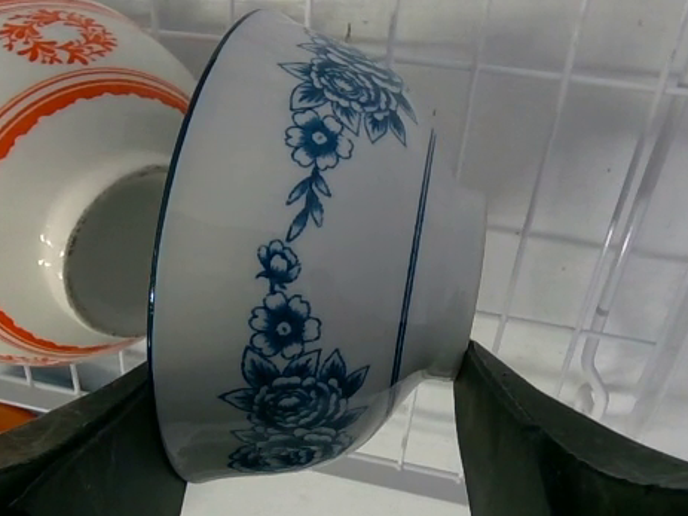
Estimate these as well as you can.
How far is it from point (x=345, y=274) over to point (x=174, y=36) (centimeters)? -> Around 17.6 centimeters.
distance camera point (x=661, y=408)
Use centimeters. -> Around 25.9 centimeters.
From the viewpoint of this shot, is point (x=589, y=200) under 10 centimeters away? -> No.
